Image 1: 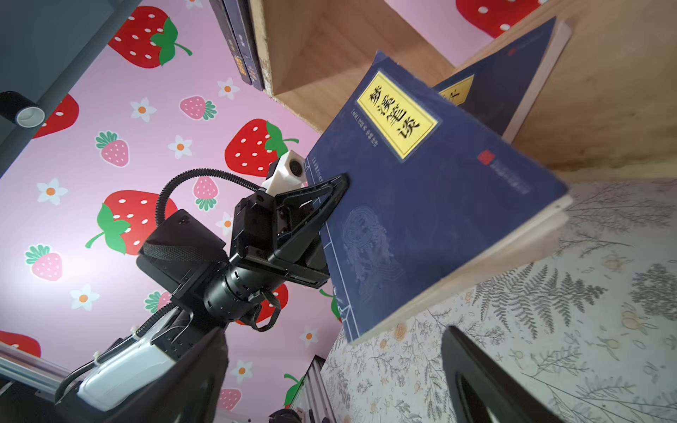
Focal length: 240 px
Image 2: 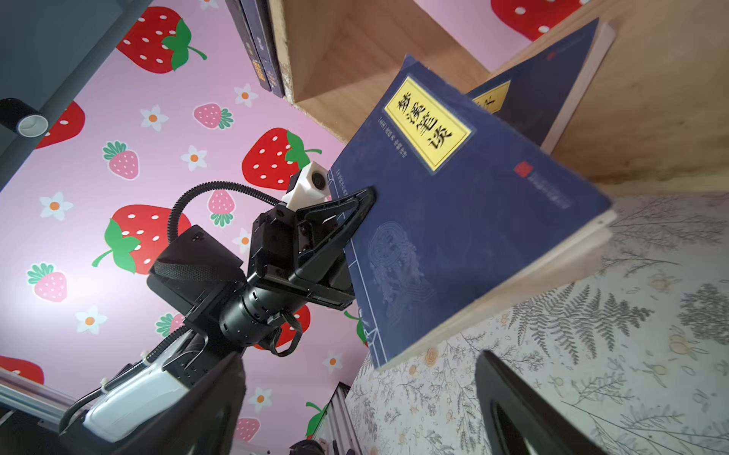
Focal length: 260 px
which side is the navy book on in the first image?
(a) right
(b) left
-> a
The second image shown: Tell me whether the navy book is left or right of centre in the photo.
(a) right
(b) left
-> a
